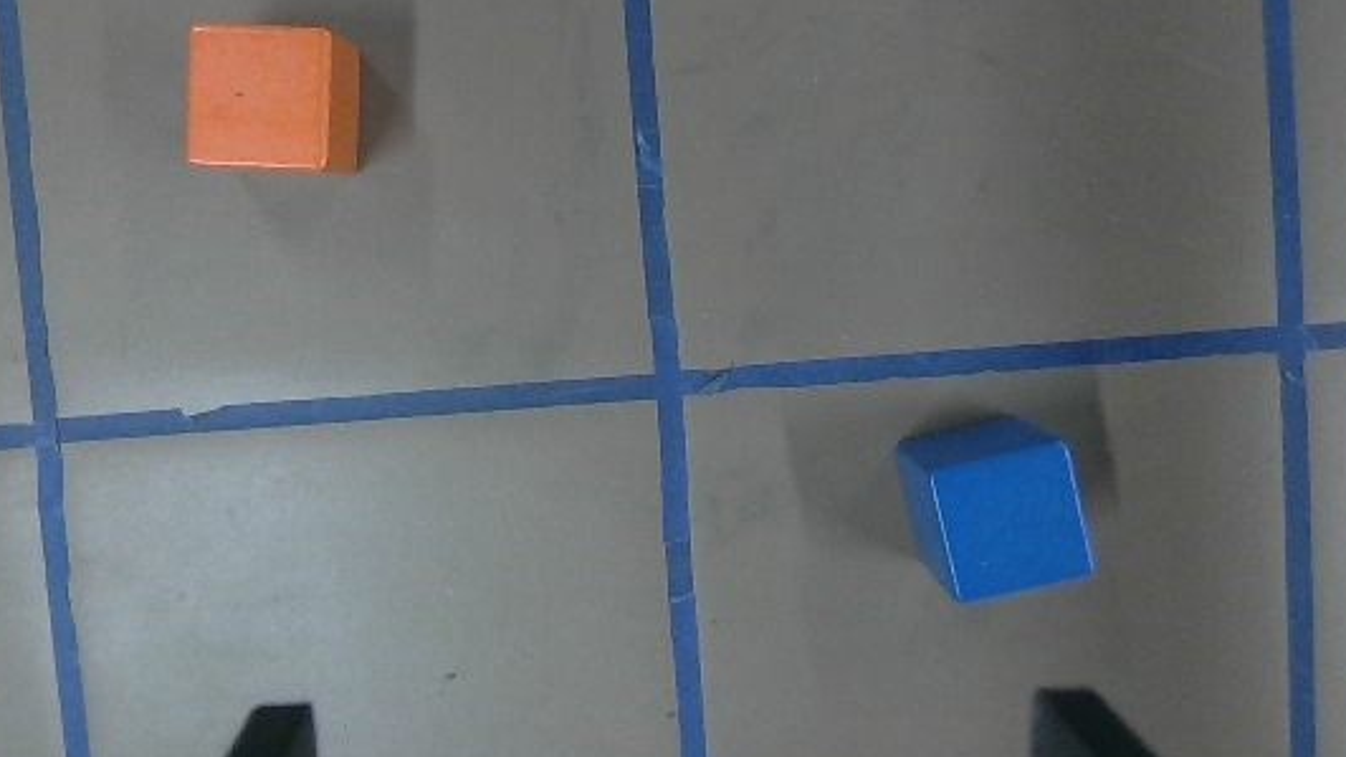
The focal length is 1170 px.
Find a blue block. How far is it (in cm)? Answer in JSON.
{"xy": [993, 494], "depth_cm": 40.4}
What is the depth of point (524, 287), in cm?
45.4
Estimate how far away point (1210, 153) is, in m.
0.442
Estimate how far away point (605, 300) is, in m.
0.453
